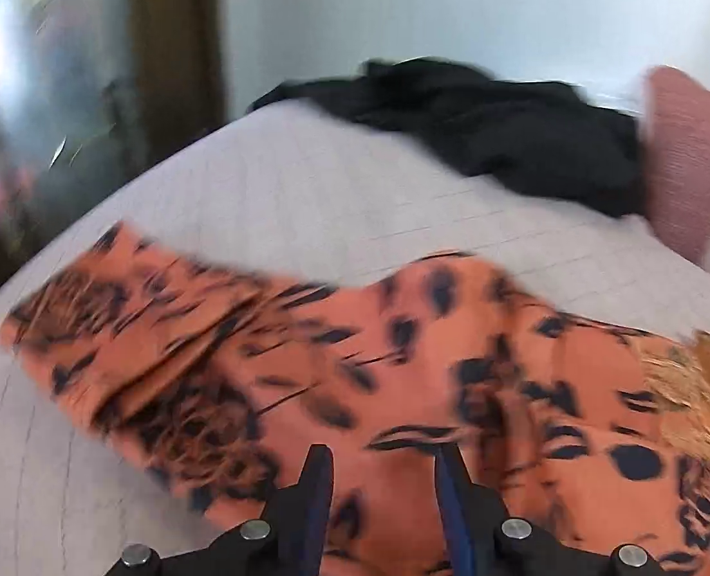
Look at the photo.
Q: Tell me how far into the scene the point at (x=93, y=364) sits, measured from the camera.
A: 0.157 m.
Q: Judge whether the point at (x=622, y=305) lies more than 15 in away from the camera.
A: No.
